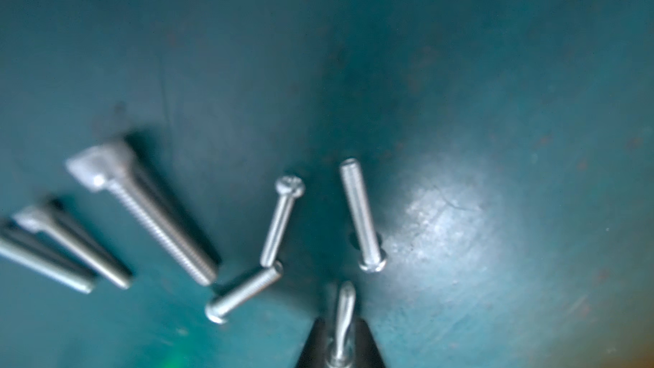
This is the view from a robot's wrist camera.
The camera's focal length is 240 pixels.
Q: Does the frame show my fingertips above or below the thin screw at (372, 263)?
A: Below.
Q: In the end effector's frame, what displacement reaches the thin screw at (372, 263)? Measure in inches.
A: 0.4 inches right, 1.3 inches up and 0.0 inches forward.
